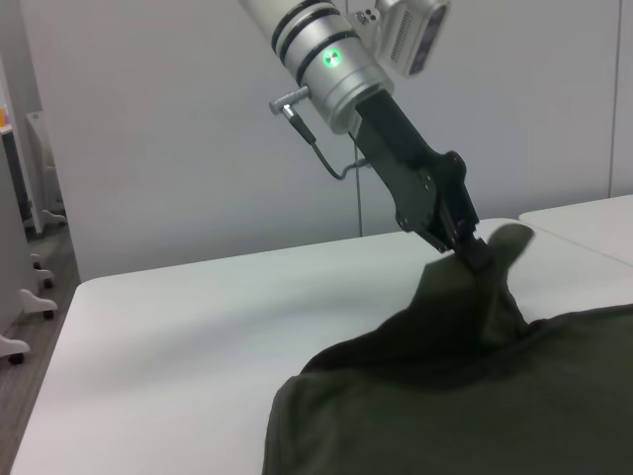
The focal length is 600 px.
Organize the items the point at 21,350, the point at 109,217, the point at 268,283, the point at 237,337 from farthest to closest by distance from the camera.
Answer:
the point at 21,350 → the point at 109,217 → the point at 268,283 → the point at 237,337

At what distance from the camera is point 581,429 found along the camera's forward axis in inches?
14.93

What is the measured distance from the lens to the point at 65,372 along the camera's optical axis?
0.520 metres

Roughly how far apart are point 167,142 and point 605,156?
25.95 inches

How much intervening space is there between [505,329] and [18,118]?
139.86 inches

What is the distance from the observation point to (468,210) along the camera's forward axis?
478 millimetres

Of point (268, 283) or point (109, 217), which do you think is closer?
point (268, 283)

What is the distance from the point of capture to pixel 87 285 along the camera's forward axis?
726 millimetres

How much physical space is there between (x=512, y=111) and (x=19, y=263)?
2329mm

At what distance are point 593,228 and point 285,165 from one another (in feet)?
1.388

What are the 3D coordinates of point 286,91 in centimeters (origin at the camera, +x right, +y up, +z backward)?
(-4.9, 19.9, -81.1)

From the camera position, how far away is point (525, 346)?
48.4 centimetres

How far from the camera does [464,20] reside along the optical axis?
838mm

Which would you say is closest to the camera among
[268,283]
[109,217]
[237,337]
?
[237,337]

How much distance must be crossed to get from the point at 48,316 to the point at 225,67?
84.62 inches

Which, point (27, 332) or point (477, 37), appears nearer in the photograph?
point (477, 37)

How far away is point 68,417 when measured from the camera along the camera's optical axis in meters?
0.453

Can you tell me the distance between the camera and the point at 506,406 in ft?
1.344

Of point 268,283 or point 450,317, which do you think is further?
point 268,283

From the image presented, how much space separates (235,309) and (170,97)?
0.310 m

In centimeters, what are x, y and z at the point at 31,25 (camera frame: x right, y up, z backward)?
(-34.5, 25.4, -71.7)

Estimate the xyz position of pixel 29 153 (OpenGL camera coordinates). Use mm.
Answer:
(-1739, 505, -3590)

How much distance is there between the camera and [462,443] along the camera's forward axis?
37.4 cm
